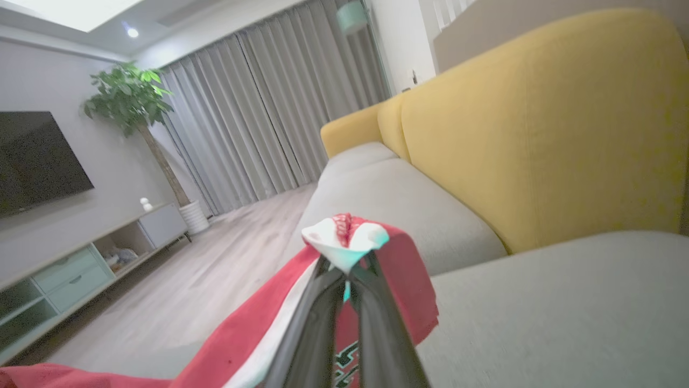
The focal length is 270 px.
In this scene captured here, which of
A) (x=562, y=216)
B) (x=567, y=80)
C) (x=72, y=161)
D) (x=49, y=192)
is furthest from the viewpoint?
(x=72, y=161)

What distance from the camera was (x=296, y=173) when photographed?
3.741 meters

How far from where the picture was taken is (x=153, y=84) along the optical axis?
9.615 ft

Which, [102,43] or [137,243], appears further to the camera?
[102,43]

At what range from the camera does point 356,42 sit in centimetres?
320.2

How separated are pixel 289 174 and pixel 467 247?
3.428 m

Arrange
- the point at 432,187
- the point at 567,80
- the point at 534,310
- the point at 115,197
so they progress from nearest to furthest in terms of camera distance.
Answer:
the point at 534,310, the point at 567,80, the point at 432,187, the point at 115,197

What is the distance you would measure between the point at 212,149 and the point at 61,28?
180.4cm

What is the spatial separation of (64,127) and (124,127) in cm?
59.0

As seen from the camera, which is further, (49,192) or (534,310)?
(49,192)

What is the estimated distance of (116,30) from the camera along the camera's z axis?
270.7 centimetres

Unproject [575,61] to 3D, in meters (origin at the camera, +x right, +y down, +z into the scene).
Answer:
(0.350, -0.237, 0.388)

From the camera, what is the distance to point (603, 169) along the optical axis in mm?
426

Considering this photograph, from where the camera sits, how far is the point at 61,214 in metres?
2.055

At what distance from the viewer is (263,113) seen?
348.7 cm

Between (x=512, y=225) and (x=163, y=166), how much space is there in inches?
138.26

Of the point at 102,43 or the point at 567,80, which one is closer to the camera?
the point at 567,80

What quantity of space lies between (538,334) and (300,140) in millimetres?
3610

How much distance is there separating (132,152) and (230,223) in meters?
1.307

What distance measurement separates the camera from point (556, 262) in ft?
1.194

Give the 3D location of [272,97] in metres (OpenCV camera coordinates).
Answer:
(-0.943, -1.532, 3.419)

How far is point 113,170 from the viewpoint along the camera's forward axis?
262.2 centimetres

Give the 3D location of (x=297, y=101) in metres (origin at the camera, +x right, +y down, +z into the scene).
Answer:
(-0.618, -1.493, 3.430)
